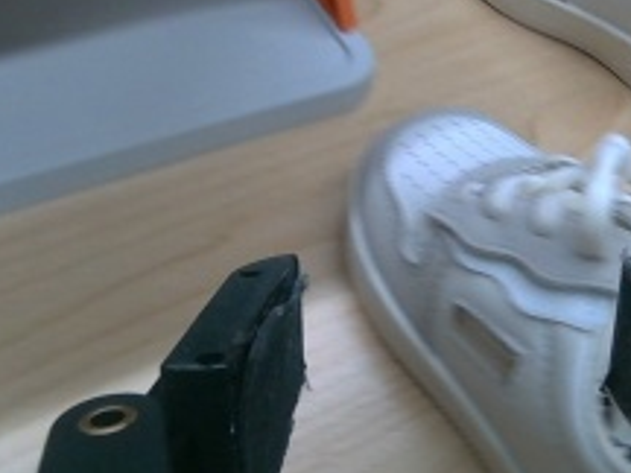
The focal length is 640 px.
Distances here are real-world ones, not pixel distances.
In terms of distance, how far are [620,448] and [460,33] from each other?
0.217 metres

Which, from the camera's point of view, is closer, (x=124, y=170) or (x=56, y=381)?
(x=56, y=381)

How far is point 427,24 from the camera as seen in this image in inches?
11.54

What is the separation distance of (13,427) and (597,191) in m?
0.160

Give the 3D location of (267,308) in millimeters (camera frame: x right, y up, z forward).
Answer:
(-6, -10, 89)

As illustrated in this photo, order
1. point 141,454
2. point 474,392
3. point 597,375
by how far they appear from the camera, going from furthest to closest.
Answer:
1. point 474,392
2. point 597,375
3. point 141,454

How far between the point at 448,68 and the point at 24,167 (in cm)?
16.9

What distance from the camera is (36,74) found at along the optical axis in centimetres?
24.9

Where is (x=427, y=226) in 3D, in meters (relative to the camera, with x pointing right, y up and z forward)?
(0.031, 0.003, 0.169)

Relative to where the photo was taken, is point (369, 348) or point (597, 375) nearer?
point (597, 375)

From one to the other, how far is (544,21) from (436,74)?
65 mm

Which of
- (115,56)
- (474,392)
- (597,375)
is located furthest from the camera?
(115,56)

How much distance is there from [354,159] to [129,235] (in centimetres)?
8.3

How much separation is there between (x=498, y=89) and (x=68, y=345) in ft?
0.632

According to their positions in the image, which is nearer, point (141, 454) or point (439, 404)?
point (141, 454)

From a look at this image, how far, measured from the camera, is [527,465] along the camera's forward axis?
0.148 m

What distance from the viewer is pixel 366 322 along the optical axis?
0.197 m

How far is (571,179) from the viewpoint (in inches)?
5.71

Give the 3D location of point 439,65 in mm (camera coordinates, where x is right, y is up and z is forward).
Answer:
(54, 74, 275)

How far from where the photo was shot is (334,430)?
17.6 centimetres

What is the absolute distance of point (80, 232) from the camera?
21.6 centimetres

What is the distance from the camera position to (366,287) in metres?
0.187

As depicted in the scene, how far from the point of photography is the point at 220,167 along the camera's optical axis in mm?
235
